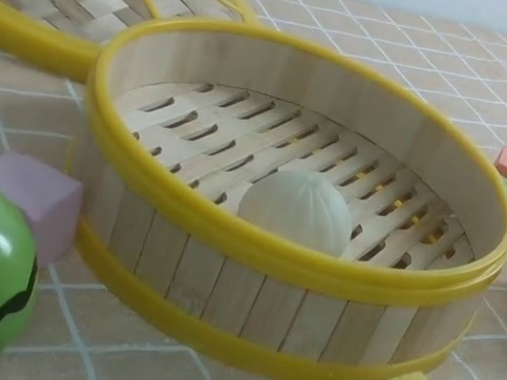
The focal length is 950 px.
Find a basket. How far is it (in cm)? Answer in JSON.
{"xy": [223, 101], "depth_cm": 54.5}
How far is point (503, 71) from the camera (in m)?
0.886
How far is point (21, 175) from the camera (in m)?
0.401
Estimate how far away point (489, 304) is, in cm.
53.8
